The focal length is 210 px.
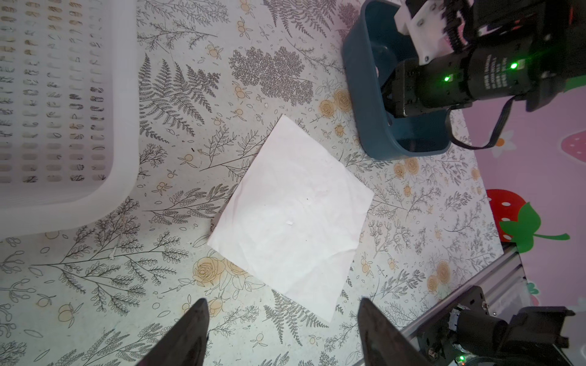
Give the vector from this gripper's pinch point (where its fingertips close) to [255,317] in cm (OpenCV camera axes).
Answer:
(-3.4, 8.8, 15.1)

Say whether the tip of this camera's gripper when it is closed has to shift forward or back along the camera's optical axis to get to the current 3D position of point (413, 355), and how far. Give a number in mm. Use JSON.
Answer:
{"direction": "back", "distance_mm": 32}

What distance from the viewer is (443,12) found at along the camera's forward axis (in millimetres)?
244

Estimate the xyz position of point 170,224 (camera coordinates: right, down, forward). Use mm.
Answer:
(-124, 33, 224)

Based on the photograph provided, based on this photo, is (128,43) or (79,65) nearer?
(128,43)

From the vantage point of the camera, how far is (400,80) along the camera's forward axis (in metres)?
0.27

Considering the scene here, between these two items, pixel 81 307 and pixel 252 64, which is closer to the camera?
pixel 81 307

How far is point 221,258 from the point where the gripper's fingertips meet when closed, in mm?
164

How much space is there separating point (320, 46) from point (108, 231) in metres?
0.39

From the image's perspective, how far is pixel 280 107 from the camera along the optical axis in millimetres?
301

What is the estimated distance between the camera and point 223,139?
0.857 feet

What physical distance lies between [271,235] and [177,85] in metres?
0.21

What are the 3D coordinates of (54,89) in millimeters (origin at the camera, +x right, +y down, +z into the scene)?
(-221, -93, 197)

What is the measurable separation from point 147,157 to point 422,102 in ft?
1.14

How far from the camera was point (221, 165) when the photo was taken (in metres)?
0.26

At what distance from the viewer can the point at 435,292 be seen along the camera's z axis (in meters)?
0.37

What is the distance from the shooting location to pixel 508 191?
0.51 meters

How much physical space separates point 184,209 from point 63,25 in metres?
0.21

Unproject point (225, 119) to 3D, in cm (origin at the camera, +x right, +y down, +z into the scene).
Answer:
(-7.7, -8.8, 26.6)

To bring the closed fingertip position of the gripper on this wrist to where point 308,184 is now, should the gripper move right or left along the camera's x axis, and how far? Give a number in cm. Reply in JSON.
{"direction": "right", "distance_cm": 3.5}

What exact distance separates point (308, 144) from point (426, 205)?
0.27m

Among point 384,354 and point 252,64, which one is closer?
point 384,354

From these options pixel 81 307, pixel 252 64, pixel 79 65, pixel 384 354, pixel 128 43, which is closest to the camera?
pixel 384 354

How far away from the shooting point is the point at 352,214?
0.32m

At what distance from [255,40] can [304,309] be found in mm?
362

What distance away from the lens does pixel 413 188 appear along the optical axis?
1.287 ft

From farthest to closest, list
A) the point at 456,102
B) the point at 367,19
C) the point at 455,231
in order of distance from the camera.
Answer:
the point at 455,231 → the point at 367,19 → the point at 456,102
